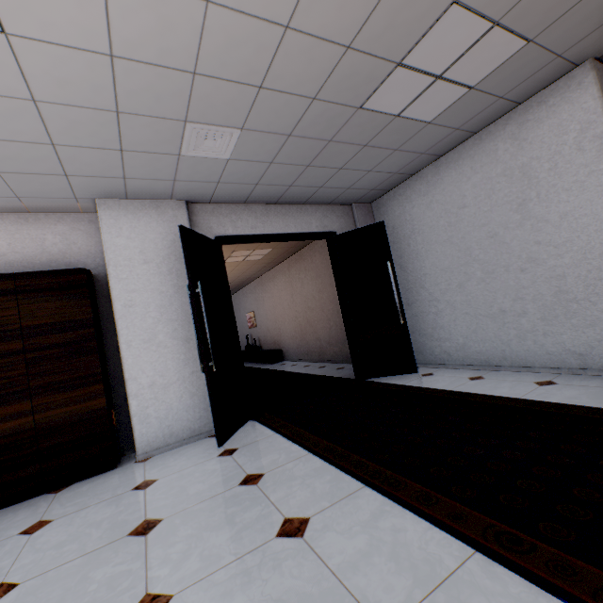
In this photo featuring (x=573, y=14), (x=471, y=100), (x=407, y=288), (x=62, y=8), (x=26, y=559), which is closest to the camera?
(x=62, y=8)

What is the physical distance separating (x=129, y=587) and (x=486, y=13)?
414 cm

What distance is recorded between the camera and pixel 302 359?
8.77 metres

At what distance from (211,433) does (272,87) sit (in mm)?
3658

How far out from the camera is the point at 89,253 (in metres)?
3.72

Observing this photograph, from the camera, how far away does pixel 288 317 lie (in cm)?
920

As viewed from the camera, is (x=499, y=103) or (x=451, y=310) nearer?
(x=499, y=103)

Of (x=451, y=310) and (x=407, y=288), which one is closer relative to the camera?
(x=451, y=310)

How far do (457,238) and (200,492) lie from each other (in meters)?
4.20

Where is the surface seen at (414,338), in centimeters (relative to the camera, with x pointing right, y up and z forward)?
(191, -63, 510)

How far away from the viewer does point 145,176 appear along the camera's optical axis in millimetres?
3258

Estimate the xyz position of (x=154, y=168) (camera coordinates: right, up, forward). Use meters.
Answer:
(-1.53, 1.39, 3.14)

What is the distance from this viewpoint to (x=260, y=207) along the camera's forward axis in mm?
4551

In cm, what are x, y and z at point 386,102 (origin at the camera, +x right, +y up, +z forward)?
(80, 188, 285)

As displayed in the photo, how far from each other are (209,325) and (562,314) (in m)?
3.91

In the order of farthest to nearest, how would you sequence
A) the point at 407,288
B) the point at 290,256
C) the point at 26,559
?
the point at 290,256 > the point at 407,288 > the point at 26,559

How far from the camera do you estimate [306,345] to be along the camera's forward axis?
27.7ft

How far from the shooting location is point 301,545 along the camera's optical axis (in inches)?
61.7

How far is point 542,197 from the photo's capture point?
10.8ft

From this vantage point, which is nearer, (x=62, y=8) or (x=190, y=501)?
(x=62, y=8)

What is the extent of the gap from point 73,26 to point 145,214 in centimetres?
218

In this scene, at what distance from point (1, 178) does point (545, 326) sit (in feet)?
19.0

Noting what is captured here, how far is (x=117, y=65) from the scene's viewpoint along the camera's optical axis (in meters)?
1.96
